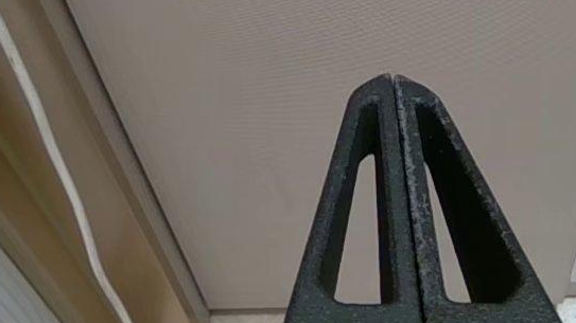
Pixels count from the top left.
Between point (35, 321) and point (180, 81), the one that lies farther from the camera is point (35, 321).
Looking through the camera, point (533, 149) is about 58.7 cm away.
Relative to the camera, point (152, 86) sits at a depth of 58.7 cm.
From the viewpoint of this photo, point (60, 285) is 70.3 cm away.
Straight-line distance, point (533, 149) to point (180, 81): 30.8 cm.
From the viewpoint of this photo, point (221, 195) is 70.3 cm away.
Point (20, 269) has a depth from the camera of 67.6 cm.
Point (20, 269) and point (221, 195) sit about 20.0 cm from each other.
